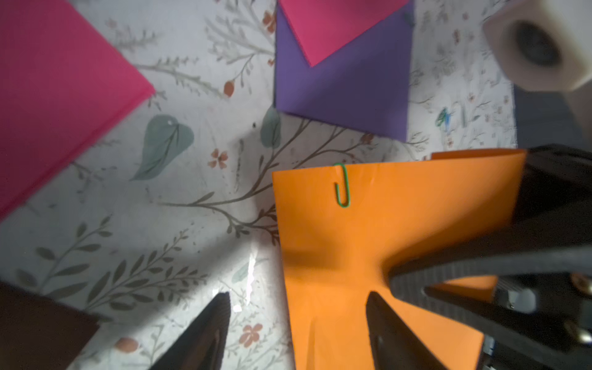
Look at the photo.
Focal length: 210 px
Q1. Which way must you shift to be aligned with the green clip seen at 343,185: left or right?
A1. right

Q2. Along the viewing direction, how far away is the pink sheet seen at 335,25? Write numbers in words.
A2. sixteen centimetres

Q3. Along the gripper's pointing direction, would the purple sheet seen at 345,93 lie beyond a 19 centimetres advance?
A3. nope

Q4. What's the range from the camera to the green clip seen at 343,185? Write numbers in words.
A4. ten centimetres

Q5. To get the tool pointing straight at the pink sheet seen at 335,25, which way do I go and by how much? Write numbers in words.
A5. three centimetres to the right; twelve centimetres up

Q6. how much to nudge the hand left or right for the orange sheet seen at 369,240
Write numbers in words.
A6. four centimetres to the right

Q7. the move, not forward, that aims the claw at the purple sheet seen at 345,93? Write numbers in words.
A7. four centimetres to the right; seven centimetres up

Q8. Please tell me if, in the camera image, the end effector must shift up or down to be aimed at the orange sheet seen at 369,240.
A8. up

